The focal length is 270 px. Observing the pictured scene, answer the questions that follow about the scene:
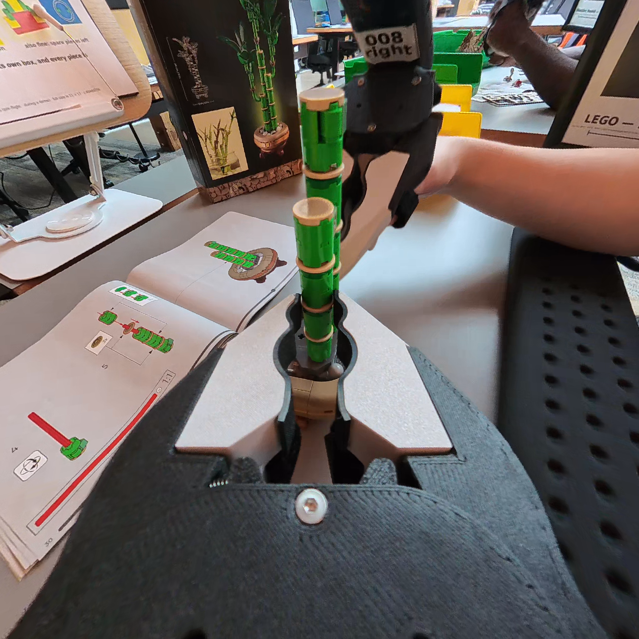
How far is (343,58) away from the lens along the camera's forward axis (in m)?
3.92

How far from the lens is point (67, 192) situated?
1482mm

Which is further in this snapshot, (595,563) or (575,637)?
(595,563)

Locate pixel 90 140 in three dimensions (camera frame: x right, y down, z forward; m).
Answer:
(-0.309, -0.242, 0.362)

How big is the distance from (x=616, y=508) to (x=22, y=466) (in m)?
0.38

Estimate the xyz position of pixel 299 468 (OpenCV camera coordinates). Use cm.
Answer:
(-1.4, 10.2, 18.4)

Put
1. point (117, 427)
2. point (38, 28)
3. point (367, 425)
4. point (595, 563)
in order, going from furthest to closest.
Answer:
point (38, 28) > point (117, 427) > point (595, 563) > point (367, 425)

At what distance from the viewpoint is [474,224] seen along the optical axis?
14.88 inches

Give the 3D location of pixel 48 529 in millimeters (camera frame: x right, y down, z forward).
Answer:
(-168, 130, 166)

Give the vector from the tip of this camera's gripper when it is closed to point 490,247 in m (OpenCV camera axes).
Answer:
(0.220, -0.078, 0.190)

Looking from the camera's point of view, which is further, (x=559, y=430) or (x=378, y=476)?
(x=559, y=430)

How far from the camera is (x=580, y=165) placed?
24.8cm

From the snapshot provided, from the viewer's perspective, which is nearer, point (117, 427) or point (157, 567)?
point (157, 567)

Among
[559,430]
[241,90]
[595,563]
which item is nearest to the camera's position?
[595,563]

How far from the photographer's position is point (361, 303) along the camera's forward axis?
11.23 inches

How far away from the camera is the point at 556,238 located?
0.944ft

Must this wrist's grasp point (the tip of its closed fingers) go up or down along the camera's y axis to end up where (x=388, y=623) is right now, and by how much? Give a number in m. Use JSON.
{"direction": "down", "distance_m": 0.057}

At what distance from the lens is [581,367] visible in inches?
8.13

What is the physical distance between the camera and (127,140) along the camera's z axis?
2.88 meters

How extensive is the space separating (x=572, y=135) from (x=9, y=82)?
30.86 inches

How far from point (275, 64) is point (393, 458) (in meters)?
0.53

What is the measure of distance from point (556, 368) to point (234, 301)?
0.29 meters

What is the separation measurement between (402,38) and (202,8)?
308 mm

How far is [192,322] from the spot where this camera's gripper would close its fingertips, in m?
0.16

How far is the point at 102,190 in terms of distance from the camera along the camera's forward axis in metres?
0.44

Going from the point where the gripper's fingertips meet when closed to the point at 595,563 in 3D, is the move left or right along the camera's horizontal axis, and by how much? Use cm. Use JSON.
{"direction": "right", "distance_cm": 13.7}

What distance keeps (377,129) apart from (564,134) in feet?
1.72
